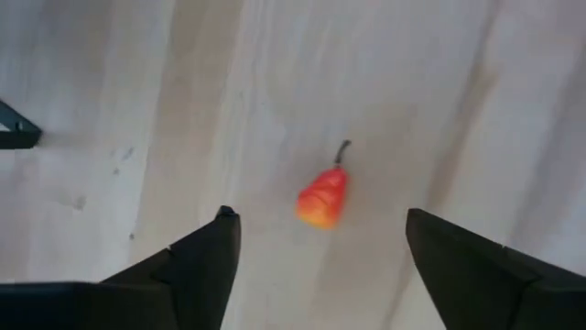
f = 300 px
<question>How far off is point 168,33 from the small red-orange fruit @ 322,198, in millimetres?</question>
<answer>~147 mm</answer>
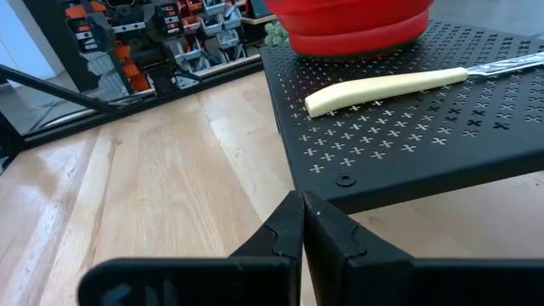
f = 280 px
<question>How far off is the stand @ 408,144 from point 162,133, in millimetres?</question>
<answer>~508 mm</answer>
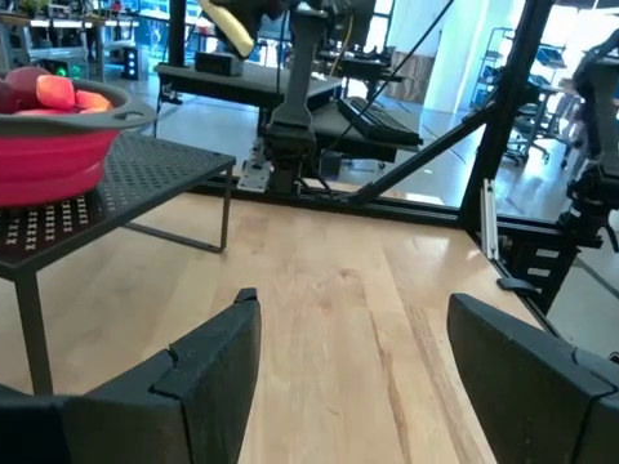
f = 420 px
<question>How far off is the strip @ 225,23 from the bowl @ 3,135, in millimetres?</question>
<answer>~247 mm</answer>
